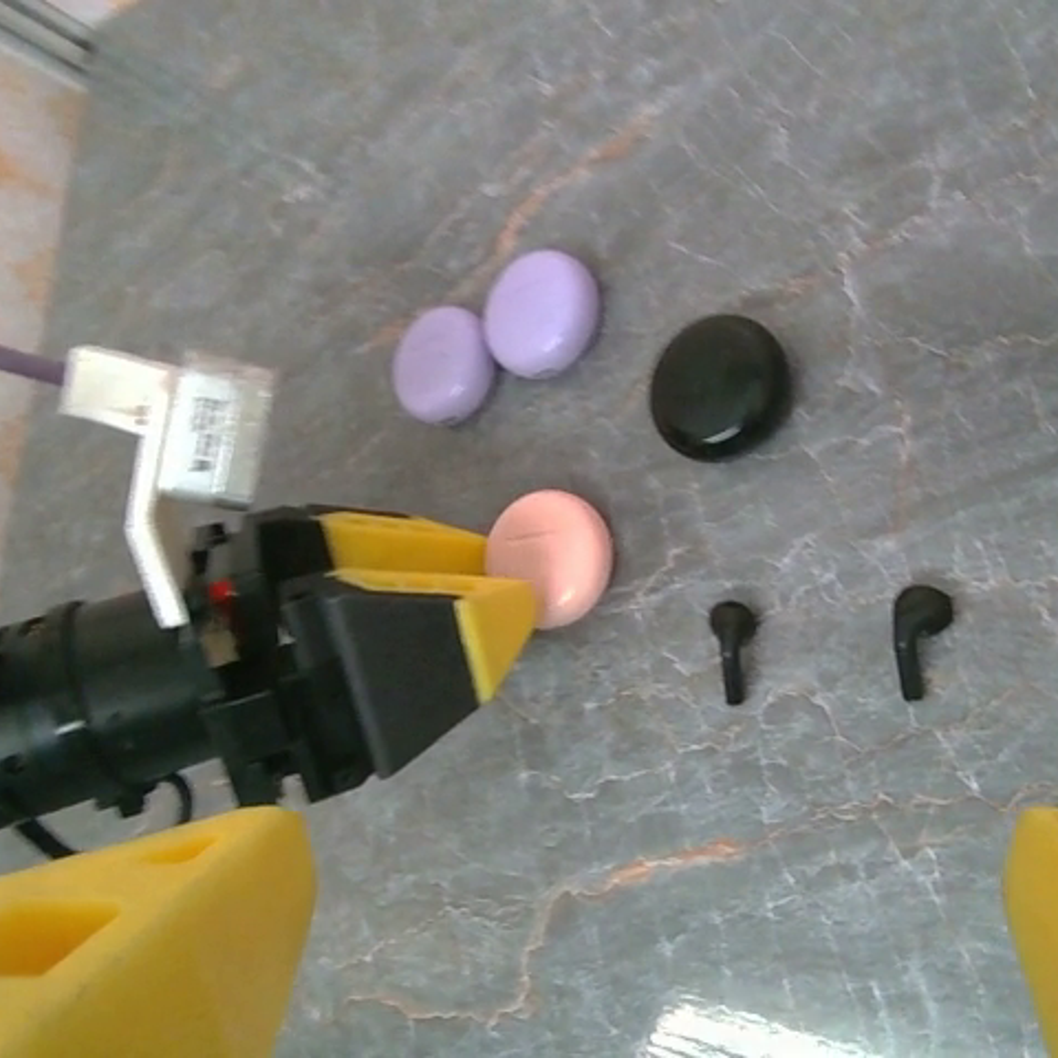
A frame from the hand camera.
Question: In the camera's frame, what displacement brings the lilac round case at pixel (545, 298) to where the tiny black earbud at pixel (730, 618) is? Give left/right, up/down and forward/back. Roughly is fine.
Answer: 0.06 meters to the right, 0.11 meters down, 0.05 meters back

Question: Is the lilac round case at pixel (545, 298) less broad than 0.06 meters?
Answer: Yes

